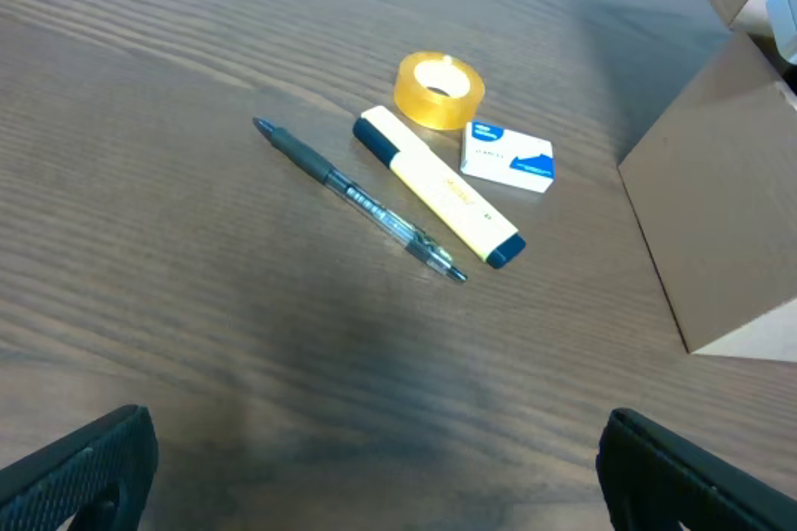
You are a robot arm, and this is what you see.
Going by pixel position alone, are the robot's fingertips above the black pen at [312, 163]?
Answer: no
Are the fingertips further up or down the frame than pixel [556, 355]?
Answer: down
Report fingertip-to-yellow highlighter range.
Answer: 7.0 inches
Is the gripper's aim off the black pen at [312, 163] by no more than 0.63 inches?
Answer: no
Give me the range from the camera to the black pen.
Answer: 10.0 inches
